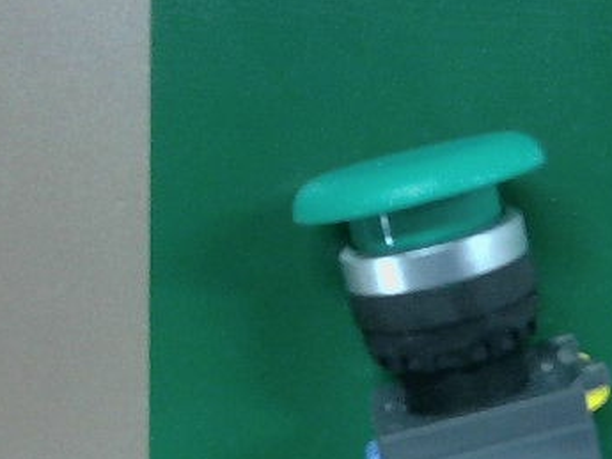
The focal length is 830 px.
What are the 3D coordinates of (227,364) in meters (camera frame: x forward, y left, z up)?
(0.152, 0.014, -0.025)

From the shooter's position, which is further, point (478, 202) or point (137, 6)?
point (137, 6)

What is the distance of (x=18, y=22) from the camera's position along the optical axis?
0.219 meters

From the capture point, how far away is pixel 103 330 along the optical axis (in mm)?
219

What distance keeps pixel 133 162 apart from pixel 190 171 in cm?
6.9

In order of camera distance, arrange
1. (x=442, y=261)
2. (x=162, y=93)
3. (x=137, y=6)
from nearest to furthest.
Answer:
(x=442, y=261) → (x=162, y=93) → (x=137, y=6)

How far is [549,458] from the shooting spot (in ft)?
0.436

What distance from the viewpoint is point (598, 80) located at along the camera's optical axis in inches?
5.70

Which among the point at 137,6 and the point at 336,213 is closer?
the point at 336,213

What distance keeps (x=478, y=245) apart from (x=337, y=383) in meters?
0.039

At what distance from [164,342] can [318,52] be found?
0.194 ft

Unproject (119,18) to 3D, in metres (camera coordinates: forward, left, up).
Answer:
(0.215, 0.046, 0.052)

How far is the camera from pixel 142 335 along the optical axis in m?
0.218

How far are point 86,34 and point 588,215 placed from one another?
135 millimetres

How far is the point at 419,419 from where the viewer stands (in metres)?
0.137

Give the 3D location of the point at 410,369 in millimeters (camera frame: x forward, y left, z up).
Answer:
(136, -17, -23)

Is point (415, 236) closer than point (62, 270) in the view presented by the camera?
Yes

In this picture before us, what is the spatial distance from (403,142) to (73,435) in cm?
12.9

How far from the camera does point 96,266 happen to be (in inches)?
8.61

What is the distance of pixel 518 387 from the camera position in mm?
135

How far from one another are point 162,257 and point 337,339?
35 millimetres

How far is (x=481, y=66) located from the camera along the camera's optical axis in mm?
146

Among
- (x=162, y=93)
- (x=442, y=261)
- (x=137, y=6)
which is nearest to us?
(x=442, y=261)
